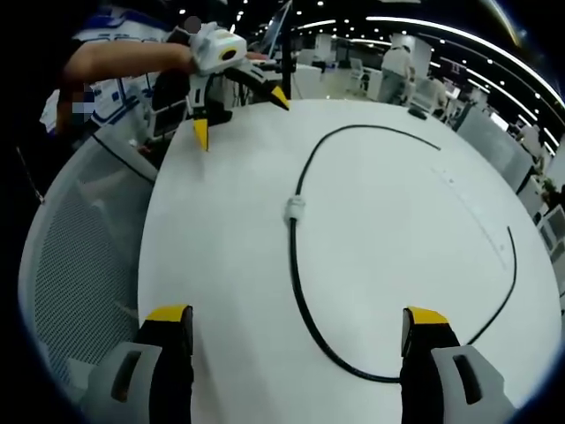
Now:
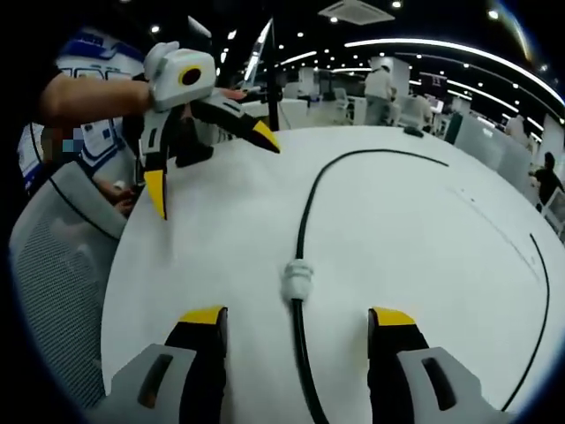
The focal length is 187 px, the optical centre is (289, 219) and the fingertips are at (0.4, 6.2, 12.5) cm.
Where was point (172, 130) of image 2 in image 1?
[208, 91]
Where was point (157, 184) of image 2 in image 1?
[203, 128]
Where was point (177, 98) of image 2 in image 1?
[216, 68]
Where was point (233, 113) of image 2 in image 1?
[257, 79]
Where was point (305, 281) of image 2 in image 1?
[299, 209]
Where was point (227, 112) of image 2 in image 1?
[253, 78]
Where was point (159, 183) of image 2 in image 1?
[204, 127]
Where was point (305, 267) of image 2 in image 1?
[300, 200]
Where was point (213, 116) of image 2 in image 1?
[242, 79]
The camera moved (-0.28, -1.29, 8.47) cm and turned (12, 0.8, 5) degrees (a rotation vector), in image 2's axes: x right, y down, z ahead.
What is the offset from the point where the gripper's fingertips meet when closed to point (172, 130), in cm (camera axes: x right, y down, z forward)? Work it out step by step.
In image 1: (208, 91)
Lens distortion: too large to triangulate
Depth by eye ≈ 17.0 cm
Right of the camera ≈ -13.8 cm
Down from the camera ≈ -10.4 cm
From the fingertips = (right, down, depth) - fingertips = (-13.8, -10.4, 17.0) - (0.4, 6.2, 12.5) = (-14.2, -16.6, 4.5) cm
Would closing now pinch that exact spot? no
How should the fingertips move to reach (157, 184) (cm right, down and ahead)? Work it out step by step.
In image 1: (203, 128)
Lens distortion: too large to triangulate
Depth by eye ≈ 14.3 cm
Right of the camera ≈ -12.5 cm
Down from the camera ≈ -3.3 cm
From the fingertips = (right, down, depth) - fingertips = (-12.5, -3.3, 14.3) - (0.4, 6.2, 12.5) = (-12.9, -9.5, 1.8) cm
Would closing now pinch that exact spot? no
